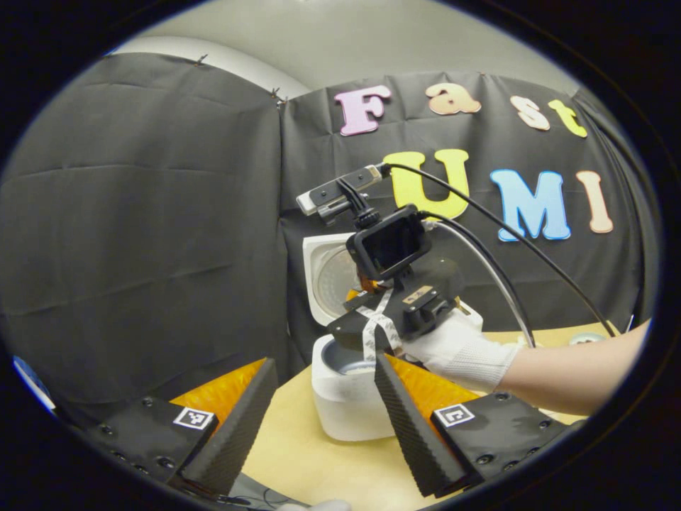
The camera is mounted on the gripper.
1. Camera-to-surface at (392, 156) range? I need it in metres. Just the number.
0.884
2. Camera-to-surface at (500, 314) range? I need it in metres. Just the number.
0.751
3. Camera-to-surface at (302, 125) range? I need it in metres. Just the number.
1.030
4. Camera-to-surface at (233, 259) range? I need it in metres. Just the number.
0.820
5. Camera-to-surface at (217, 343) range? I need it in metres. Just the number.
0.714
